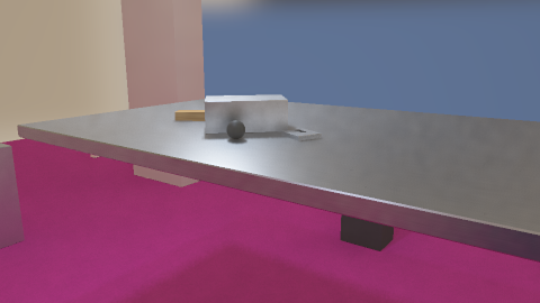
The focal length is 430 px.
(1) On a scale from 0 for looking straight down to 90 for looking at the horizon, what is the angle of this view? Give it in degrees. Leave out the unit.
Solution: 76
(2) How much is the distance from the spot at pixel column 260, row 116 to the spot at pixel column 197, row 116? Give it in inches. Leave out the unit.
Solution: 9
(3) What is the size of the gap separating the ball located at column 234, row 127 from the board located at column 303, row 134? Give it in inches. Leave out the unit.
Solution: 3
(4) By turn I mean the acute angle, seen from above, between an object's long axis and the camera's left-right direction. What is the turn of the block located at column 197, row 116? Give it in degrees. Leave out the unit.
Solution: 2
